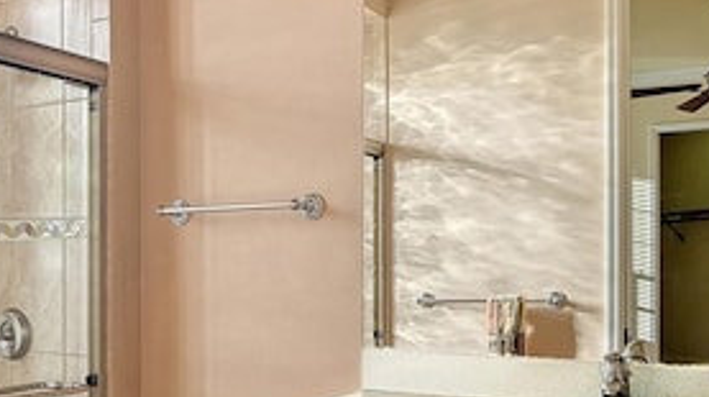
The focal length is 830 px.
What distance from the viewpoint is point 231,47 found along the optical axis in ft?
7.78

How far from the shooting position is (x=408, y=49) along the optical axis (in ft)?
6.88

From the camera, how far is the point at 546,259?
186cm

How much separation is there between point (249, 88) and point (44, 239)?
0.71 meters

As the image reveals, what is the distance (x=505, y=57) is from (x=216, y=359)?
3.73 feet

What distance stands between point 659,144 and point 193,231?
130cm

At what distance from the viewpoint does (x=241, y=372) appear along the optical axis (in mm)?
2280

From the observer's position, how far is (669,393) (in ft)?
5.62

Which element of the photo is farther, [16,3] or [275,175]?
[16,3]

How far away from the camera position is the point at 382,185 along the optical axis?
211cm

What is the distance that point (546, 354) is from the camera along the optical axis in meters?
1.84

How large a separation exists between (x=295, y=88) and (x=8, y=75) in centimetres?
77

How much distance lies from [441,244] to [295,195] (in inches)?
17.3

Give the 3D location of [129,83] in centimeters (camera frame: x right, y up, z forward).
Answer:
(-66, 34, 252)

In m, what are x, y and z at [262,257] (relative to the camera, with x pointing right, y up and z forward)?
(-0.25, -0.16, 2.27)

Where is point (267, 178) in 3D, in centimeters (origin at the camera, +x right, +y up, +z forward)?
(-23, 5, 228)

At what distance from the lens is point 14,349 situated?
90.6 inches

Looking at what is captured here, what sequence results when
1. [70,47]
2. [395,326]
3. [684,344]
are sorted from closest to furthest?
[684,344] < [395,326] < [70,47]

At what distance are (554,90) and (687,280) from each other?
1.67 ft

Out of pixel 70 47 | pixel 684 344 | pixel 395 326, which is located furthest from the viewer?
pixel 70 47

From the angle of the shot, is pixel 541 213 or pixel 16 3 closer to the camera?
pixel 541 213

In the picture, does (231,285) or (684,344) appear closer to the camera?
(684,344)

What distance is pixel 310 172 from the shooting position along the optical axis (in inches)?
86.8
